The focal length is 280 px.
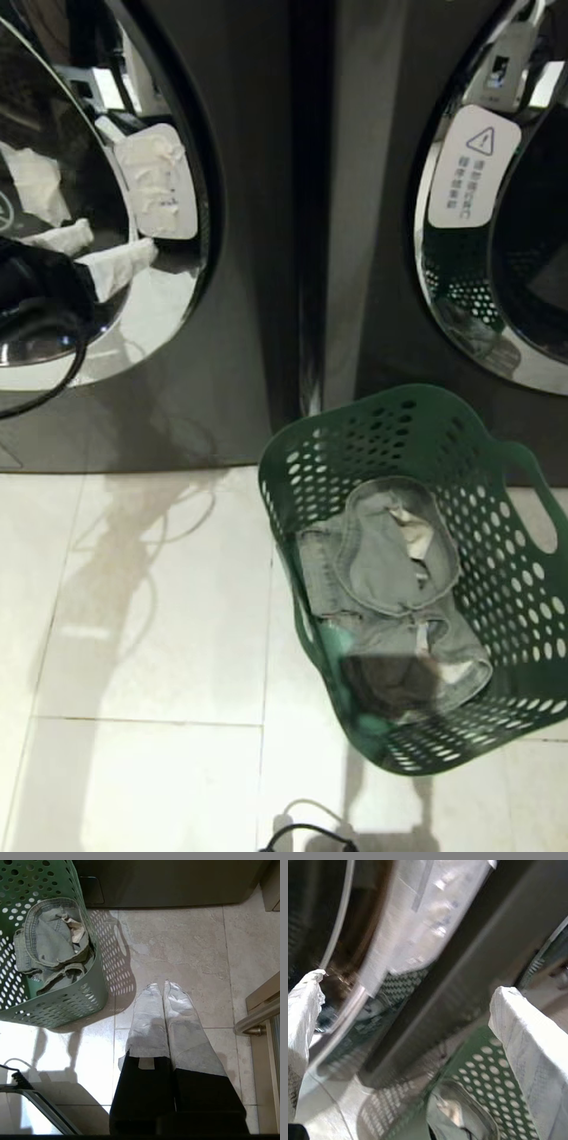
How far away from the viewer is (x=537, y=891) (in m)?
0.235

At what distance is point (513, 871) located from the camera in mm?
215

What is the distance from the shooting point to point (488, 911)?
235mm

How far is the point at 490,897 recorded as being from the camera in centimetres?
22.9

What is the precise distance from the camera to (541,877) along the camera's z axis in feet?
0.735
